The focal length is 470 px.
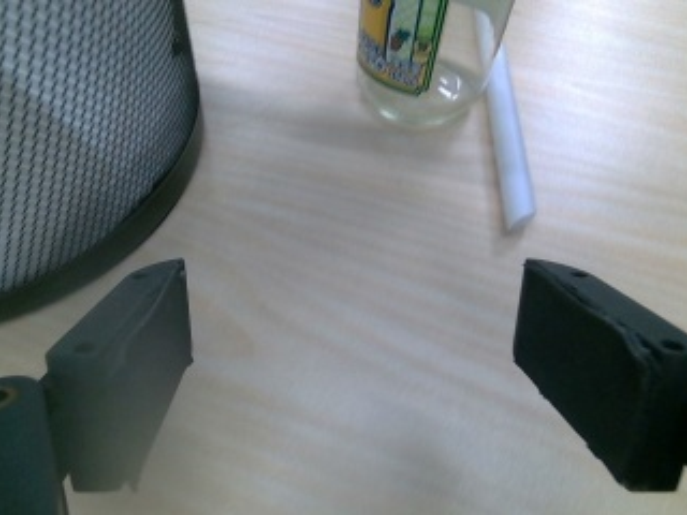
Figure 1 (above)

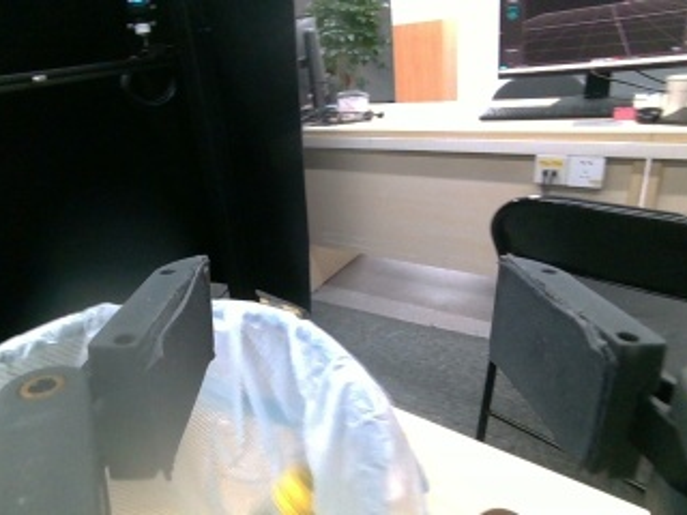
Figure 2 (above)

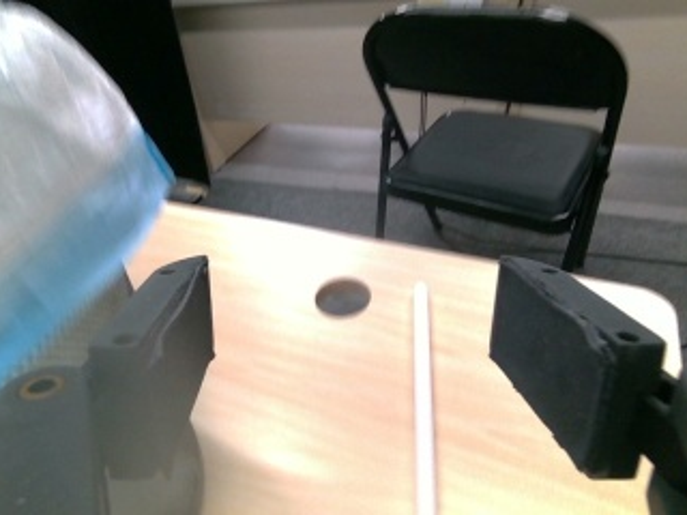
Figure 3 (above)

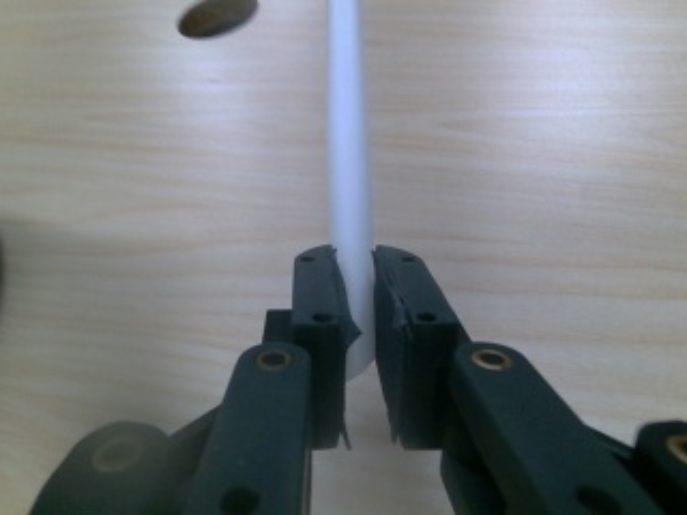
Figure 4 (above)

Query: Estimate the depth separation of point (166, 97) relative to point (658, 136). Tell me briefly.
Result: Point (166, 97) is 0.055 metres farther back.
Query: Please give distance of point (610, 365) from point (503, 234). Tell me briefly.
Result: Roughly 0.052 metres.
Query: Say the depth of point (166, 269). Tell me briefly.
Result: Roughly 0.174 metres.
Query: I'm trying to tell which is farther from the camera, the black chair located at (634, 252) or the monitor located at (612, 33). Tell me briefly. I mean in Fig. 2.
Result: The monitor is the farther one.
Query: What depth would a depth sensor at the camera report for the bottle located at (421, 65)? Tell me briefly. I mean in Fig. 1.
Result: 0.196 metres, roughly.
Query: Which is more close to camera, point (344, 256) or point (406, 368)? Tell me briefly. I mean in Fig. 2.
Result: Point (406, 368) is closer to the camera.
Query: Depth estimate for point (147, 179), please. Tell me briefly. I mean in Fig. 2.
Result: 1.598 metres from the camera.
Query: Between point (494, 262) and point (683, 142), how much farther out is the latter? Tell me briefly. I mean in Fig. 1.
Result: By about 0.042 metres.
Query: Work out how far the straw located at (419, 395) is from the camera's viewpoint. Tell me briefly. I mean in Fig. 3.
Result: It's roughly 0.336 metres from the lens.
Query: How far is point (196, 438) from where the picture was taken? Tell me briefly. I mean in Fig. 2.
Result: Estimated at 0.292 metres.
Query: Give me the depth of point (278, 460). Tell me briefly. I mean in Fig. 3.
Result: 0.311 metres, roughly.
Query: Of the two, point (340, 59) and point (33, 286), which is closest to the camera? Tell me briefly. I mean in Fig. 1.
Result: point (33, 286)
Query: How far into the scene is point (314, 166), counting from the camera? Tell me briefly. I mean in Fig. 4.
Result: Around 0.193 metres.
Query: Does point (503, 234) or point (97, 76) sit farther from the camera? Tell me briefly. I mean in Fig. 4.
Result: Point (97, 76), I'd say.
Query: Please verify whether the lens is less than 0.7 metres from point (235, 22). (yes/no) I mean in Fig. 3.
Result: No.
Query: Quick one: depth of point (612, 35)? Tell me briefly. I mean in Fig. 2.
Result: Somewhere near 1.465 metres.
